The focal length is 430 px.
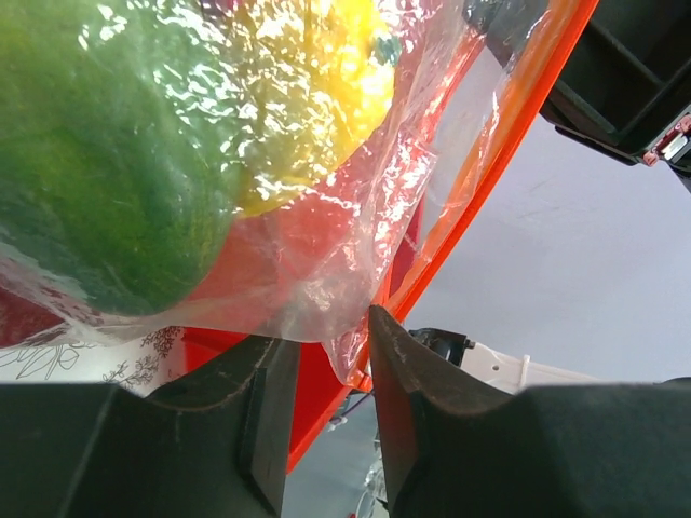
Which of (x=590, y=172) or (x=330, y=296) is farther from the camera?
(x=590, y=172)

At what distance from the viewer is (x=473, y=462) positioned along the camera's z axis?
0.042 m

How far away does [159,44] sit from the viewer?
60 mm

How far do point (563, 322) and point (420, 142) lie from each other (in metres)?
0.702

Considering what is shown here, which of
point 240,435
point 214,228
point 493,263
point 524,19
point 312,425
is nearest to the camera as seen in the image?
point 240,435

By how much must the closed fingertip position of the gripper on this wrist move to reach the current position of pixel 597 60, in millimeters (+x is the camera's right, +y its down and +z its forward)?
(98, -93, 6)

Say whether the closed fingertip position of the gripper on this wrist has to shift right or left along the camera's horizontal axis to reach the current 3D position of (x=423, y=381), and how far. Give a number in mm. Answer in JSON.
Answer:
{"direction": "right", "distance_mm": 18}

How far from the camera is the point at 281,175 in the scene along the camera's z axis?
87mm

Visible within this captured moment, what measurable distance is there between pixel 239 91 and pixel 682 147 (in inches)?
6.60

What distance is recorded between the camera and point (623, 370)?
69.2 centimetres

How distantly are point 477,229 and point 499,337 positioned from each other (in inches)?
7.88

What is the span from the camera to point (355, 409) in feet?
2.110

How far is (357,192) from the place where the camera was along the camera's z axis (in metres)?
0.106

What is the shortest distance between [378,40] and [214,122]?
0.042 m

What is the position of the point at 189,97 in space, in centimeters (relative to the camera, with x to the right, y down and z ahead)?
(-2.3, -2.6, 6.6)

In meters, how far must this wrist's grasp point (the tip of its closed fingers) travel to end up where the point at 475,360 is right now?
0.372

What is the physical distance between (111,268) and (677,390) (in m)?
0.072

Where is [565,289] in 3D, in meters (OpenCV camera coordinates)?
(0.381, 0.045, 0.703)

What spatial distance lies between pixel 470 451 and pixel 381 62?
7.9cm

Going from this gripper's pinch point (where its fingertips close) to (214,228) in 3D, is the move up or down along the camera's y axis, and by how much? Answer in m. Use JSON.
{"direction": "up", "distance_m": 0.024}

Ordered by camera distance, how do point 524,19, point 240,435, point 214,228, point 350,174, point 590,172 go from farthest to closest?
point 590,172 > point 524,19 > point 350,174 > point 214,228 > point 240,435

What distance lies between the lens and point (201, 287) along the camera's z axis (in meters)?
0.090

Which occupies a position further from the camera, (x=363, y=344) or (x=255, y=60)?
(x=363, y=344)

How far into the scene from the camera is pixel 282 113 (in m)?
0.081

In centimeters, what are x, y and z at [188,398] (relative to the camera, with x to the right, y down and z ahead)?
(-2.4, 2.2, 6.9)

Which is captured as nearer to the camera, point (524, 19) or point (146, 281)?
point (146, 281)

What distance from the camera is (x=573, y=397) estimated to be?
32 mm
